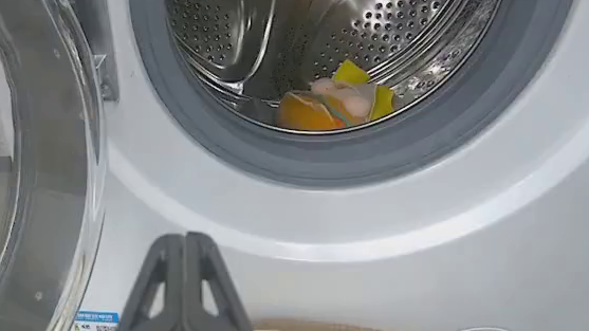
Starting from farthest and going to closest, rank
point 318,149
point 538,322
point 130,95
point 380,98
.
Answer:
1. point 380,98
2. point 538,322
3. point 318,149
4. point 130,95

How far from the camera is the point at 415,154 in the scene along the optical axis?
504mm

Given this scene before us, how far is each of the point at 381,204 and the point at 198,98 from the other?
8.11 inches

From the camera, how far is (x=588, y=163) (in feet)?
1.622

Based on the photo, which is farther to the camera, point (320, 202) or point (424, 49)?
point (424, 49)

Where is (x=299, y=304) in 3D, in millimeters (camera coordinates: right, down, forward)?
(6, 154, 572)

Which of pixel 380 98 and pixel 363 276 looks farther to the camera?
pixel 380 98

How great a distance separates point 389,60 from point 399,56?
0.54 inches

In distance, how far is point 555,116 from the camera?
0.490 meters

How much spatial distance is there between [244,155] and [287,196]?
0.060m

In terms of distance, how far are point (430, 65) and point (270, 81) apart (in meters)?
0.264

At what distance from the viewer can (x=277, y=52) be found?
0.847 meters

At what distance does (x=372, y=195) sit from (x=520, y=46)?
0.569 feet

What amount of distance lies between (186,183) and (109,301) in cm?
18.1

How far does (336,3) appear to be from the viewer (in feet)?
2.609

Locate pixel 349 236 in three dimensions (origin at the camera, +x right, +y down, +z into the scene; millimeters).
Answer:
(55, 74, 544)

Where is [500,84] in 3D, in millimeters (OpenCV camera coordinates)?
(168, -66, 474)

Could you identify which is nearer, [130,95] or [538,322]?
[130,95]

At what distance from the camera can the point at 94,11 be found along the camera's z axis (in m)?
0.408

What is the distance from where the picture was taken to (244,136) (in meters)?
0.498

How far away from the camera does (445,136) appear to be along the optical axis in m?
0.496

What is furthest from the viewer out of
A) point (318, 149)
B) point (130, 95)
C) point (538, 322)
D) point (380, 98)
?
point (380, 98)

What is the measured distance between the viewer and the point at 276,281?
0.553 m
